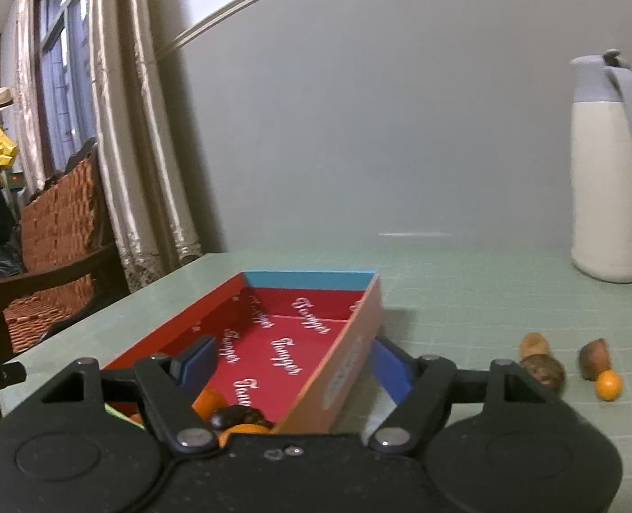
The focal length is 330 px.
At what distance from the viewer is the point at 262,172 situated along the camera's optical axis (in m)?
0.670

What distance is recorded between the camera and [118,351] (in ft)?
1.170

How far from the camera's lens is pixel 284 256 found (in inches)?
25.25

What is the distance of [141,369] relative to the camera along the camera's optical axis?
81mm

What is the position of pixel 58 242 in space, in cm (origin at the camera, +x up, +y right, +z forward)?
(5.7, -99.2, 102.3)

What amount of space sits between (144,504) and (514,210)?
537 millimetres

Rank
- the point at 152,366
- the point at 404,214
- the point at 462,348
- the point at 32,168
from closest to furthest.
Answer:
the point at 152,366
the point at 462,348
the point at 404,214
the point at 32,168

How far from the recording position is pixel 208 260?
69.3 cm

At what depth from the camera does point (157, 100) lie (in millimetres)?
660

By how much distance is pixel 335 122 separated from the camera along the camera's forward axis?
552 millimetres

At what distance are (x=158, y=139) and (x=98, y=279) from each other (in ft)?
1.392

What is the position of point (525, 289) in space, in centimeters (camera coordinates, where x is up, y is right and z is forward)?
(-3.8, 24.7, 33.8)

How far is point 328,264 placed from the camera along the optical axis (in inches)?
21.94

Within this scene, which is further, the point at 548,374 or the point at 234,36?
the point at 234,36

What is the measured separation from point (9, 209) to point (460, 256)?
2.564 m

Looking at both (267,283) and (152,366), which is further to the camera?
(267,283)

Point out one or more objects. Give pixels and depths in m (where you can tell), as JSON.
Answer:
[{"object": "red-lined cardboard box", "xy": [349, 339], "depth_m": 0.239}, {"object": "small round orange citrus fruit", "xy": [608, 385]}, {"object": "cream jug", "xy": [610, 180]}, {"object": "pale green gridded tabletop", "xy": [461, 299], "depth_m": 0.353}, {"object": "dark wrinkled round fruit", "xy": [543, 371], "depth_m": 0.183}, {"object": "brown stubby fruit", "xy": [594, 357]}]

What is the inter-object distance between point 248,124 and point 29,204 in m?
1.675
